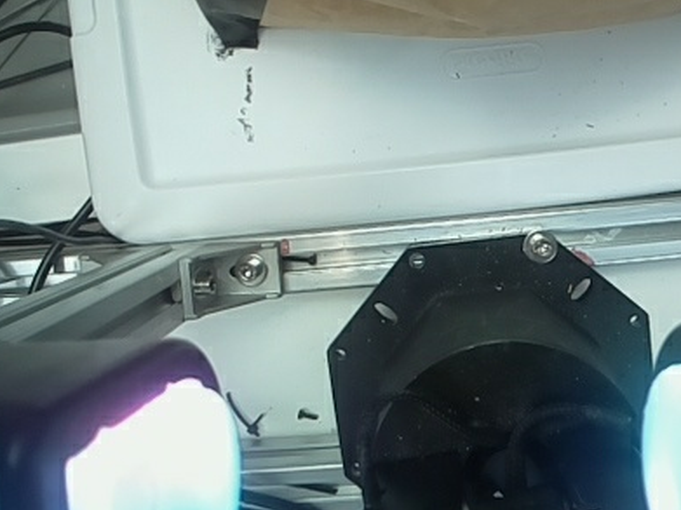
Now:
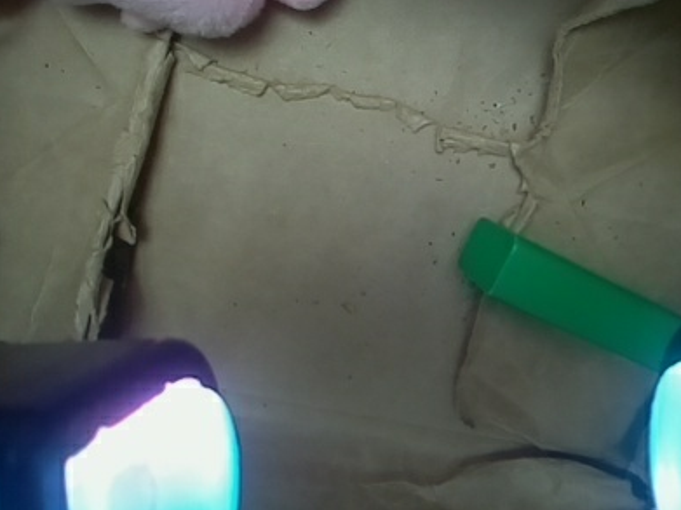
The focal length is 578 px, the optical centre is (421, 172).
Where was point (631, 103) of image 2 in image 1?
out of view
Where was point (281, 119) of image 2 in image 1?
out of view
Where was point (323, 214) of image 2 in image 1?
out of view
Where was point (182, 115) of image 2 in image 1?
out of view
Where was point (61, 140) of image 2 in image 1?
out of view
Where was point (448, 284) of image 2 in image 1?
out of view
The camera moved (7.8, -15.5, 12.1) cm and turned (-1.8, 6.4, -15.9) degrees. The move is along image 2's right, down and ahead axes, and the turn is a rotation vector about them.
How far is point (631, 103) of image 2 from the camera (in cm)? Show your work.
In image 1: out of view, so can't triangulate
Depth ≈ 16.5 cm
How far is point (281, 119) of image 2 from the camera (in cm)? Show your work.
In image 1: out of view, so can't triangulate
Depth ≈ 16.5 cm
